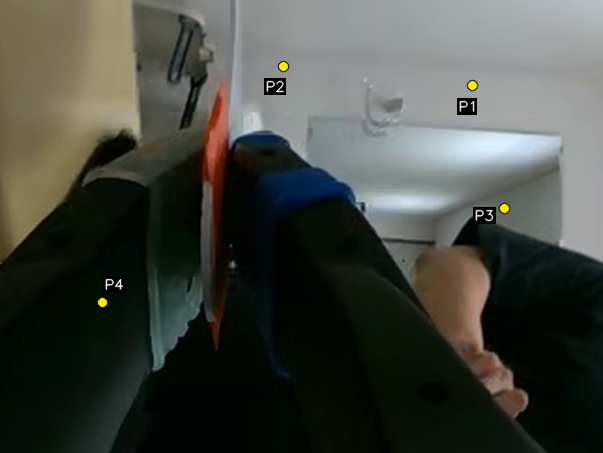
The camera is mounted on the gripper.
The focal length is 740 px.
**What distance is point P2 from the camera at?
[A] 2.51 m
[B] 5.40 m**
A

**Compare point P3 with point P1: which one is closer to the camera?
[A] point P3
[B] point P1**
B

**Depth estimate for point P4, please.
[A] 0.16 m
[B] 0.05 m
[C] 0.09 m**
C

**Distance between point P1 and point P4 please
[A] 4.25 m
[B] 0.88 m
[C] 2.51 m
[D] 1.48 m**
C

